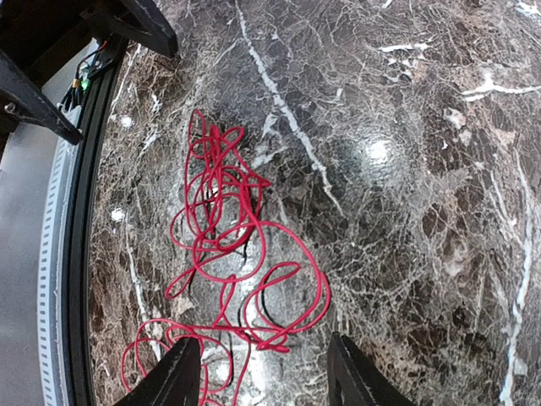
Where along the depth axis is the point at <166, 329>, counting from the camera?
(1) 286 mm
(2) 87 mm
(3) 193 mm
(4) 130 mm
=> 3
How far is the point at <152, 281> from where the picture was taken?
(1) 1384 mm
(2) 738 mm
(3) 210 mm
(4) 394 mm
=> 3
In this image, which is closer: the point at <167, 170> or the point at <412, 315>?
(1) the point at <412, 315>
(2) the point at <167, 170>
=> 1
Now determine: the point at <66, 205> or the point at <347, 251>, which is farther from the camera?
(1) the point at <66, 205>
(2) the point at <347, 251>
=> 1
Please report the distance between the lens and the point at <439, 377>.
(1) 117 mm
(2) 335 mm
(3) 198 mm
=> 1
